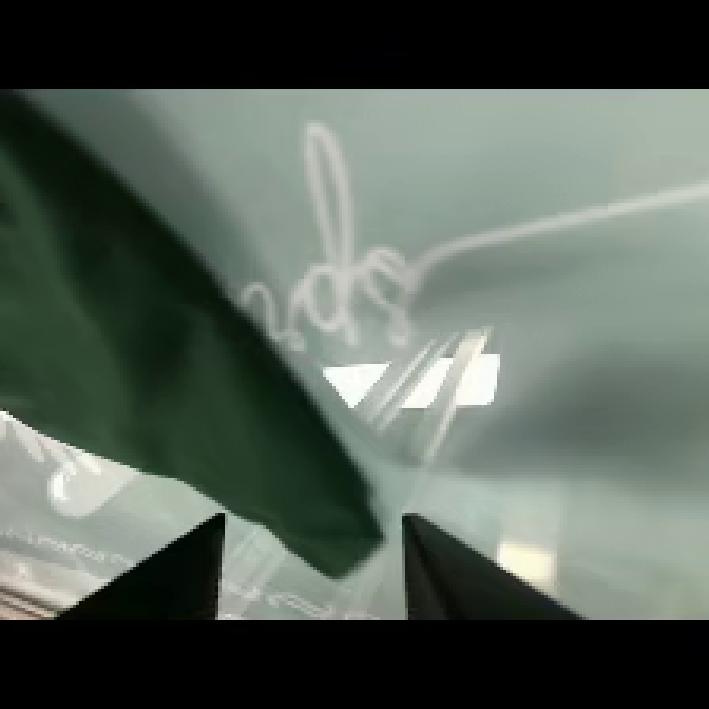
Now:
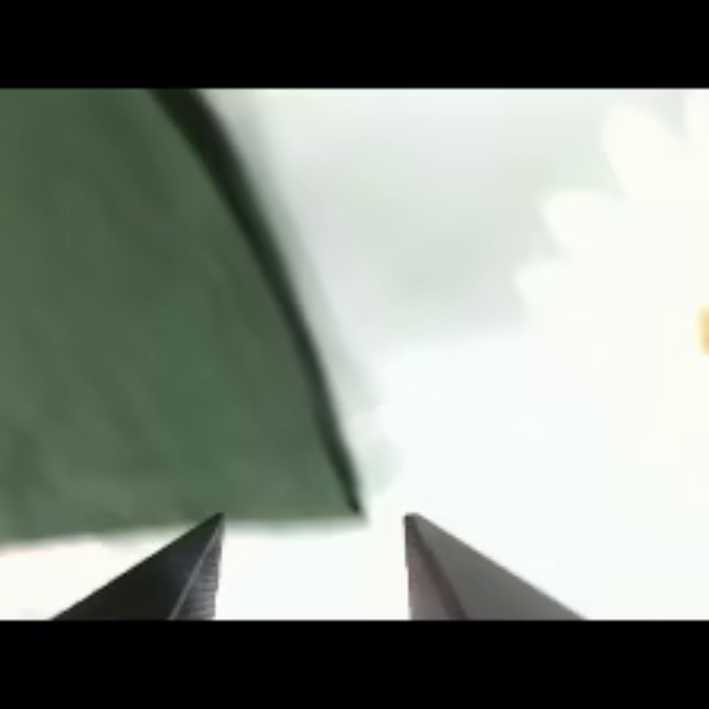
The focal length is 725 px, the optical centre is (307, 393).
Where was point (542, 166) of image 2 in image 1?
out of view
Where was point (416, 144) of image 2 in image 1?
out of view
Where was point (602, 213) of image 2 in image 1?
out of view
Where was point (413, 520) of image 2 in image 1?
on the gripper
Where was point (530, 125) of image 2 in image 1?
out of view
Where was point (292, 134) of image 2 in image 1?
out of view
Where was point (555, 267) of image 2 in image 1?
out of view
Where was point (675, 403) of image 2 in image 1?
out of view
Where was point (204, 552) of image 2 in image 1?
on the gripper
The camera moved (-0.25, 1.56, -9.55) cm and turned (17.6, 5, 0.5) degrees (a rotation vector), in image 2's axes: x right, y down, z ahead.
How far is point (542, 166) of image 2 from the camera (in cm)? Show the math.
Match in image 1: out of view, so can't triangulate
Depth ≈ 18.6 cm
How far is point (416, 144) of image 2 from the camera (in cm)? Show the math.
Match in image 1: out of view, so can't triangulate
Depth ≈ 20.0 cm
